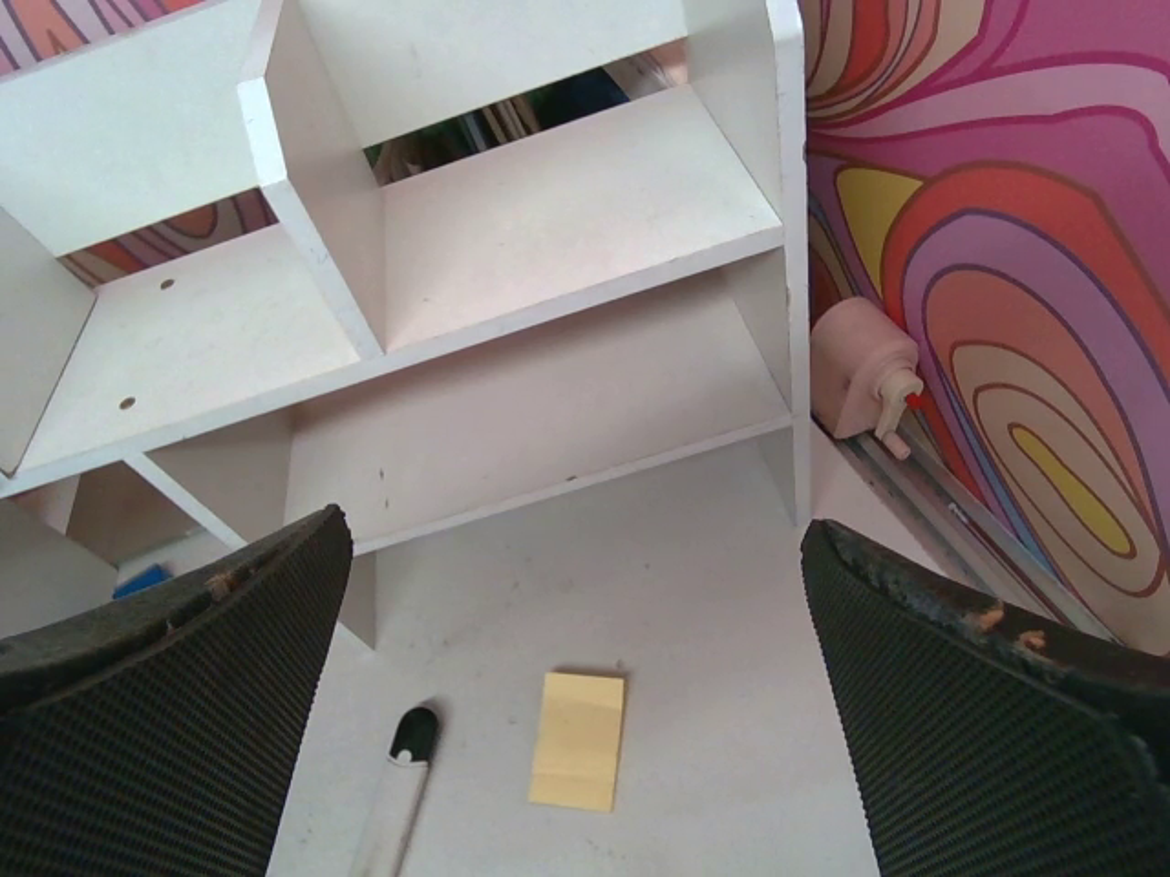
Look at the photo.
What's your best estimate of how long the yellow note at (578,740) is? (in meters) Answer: 0.074 meters.
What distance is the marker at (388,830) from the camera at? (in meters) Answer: 0.426 meters.
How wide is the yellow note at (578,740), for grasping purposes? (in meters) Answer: 0.050 meters.
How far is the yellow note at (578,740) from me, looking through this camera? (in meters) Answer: 0.439 meters.
